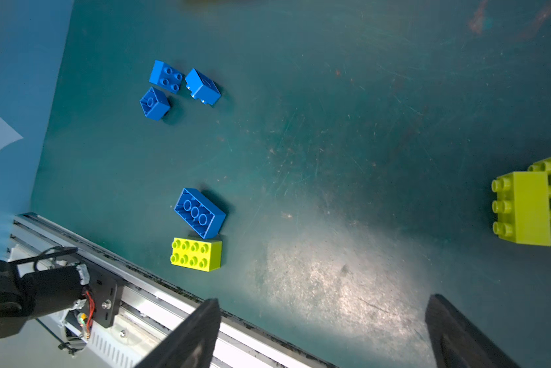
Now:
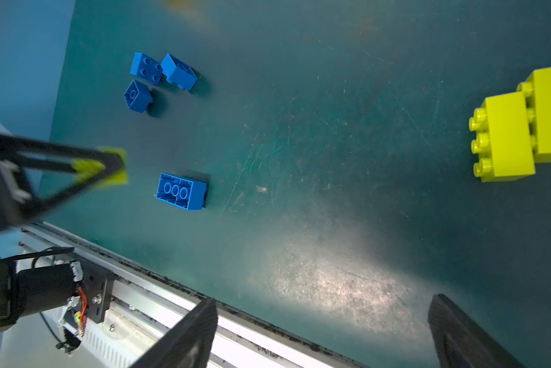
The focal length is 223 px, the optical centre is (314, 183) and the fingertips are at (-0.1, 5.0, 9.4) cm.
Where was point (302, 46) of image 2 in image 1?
[333, 81]
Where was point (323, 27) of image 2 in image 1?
[356, 66]
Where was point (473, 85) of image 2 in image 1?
[496, 148]
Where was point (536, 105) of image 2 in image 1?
out of view
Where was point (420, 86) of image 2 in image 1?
[448, 141]
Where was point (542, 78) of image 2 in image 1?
out of view
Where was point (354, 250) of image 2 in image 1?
[377, 284]
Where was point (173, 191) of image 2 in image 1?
[192, 211]
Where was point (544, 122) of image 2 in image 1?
out of view
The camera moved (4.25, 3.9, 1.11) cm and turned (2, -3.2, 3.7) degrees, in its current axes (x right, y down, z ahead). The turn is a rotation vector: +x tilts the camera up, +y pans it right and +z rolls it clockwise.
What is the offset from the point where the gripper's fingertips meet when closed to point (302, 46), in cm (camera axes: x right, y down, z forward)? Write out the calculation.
In image 1: (333, 81)
Lens distortion: small
With the camera's turn undone = (333, 81) rotated by (-2, 3.2, -3.7) degrees = (339, 88)
Shift in y = 88 - 46 = 42 px
Pixels from centre = 88 - 183 = -95 px
Depth = (focal length * move down - pixels from centre * move ahead) / shift = (223 * 3.9 - (-95) * 1.11) / 42 = (869.7 - (-105.45)) / 42 = 975.15 / 42 = 23.2 cm
Right of the camera ~ -1.2 cm
Down from the camera ~ -13.3 cm
From the fingertips = (right, down, depth) - fingertips = (-1.2, -13.3, 23.2) - (-0.1, 5.0, 9.4) = (-1.1, -18.3, 13.8) cm
Would closing now pinch that exact spot? no
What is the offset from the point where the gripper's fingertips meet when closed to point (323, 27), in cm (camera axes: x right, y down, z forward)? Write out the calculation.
In image 1: (356, 66)
Lens distortion: small
With the camera's turn undone = (356, 66) rotated by (-2, 3.2, -3.7) degrees = (361, 72)
Shift in y = 72 - 27 = 45 px
Pixels from centre = 72 - 183 = -111 px
Depth = (focal length * move down - pixels from centre * move ahead) / shift = (223 * 3.9 - (-111) * 1.11) / 45 = (869.7 - (-123.21)) / 45 = 992.91 / 45 = 22.1 cm
Right of the camera ~ 0.9 cm
Down from the camera ~ -14.5 cm
From the fingertips = (right, down, depth) - fingertips = (0.9, -14.5, 22.1) - (-0.1, 5.0, 9.4) = (1.0, -19.5, 12.7) cm
Would closing now pinch that exact spot? no
